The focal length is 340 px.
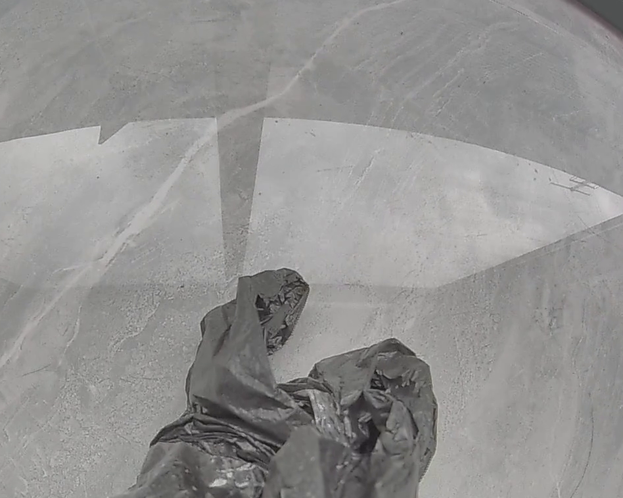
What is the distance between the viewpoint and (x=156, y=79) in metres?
0.170

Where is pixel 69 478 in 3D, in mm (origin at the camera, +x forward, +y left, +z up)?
(95, 98, -92)

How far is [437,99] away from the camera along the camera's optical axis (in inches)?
8.13

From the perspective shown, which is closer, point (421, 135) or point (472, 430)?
point (472, 430)

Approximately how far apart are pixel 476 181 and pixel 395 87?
69 millimetres

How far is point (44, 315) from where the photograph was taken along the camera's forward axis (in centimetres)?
11.7

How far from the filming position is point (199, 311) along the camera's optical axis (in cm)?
13.4

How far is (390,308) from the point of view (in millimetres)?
155

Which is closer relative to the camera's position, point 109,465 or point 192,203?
point 109,465

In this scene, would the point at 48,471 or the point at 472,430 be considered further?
the point at 472,430

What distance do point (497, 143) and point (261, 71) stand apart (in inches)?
5.60

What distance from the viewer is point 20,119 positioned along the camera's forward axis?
0.146 metres

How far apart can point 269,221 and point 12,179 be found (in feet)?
0.439

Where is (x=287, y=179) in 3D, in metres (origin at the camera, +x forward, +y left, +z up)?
(0.164, 0.010, 0.033)

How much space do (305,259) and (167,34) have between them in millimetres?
158

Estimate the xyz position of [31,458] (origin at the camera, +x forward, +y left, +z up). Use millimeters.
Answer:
(92, 117, -85)

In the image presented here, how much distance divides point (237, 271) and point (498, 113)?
0.197 m

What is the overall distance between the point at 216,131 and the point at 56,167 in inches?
3.23

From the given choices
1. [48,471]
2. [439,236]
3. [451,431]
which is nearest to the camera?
[48,471]

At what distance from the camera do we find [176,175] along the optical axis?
0.501 ft

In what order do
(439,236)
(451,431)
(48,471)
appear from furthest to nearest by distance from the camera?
(439,236) → (451,431) → (48,471)

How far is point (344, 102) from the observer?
188mm

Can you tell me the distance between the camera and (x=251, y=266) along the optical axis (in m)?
0.146
